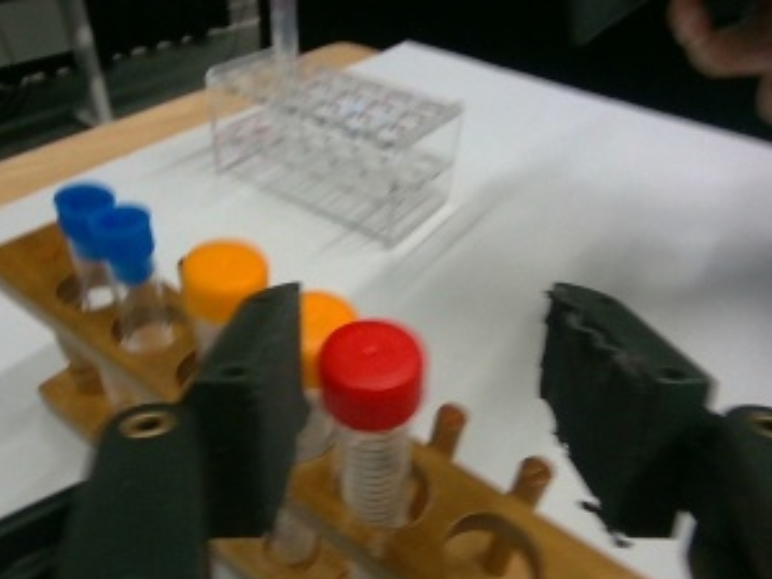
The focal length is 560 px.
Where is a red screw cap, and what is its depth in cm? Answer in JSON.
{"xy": [371, 353], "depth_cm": 10.6}
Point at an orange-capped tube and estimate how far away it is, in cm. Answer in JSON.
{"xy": [222, 266], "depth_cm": 13.6}
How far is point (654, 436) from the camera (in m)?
0.072
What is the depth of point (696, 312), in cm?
33.3
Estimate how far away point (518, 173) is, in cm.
44.9
